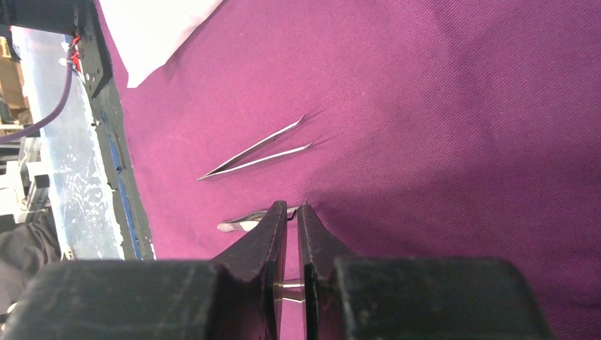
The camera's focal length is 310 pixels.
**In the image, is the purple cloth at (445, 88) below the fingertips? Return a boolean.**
False

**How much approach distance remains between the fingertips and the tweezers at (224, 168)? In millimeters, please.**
52 millimeters

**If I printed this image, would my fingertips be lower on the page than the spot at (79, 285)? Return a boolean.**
False

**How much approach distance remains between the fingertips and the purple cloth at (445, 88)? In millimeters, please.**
8 millimeters

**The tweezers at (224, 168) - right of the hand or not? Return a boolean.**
False

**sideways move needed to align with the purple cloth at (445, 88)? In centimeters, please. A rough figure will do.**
5 centimeters right

